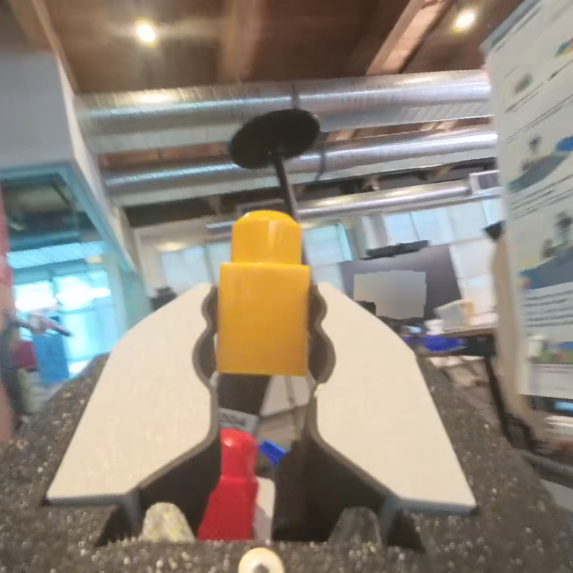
From where the picture was taken, point x=313, y=480 is about 2.9 in away.
Point x=465, y=76 is farther from the camera than point x=242, y=535 by 133.2 in.
The scene depth at point x=94, y=205 is 113.4 in.
In the comparison between point x=412, y=54 and point x=436, y=488, the closer to the camera is point x=436, y=488.
Looking through the camera, point x=228, y=463 is about 7.1 in away.
Point x=94, y=205 lies at a distance from point x=313, y=480 of about 128.1 in.
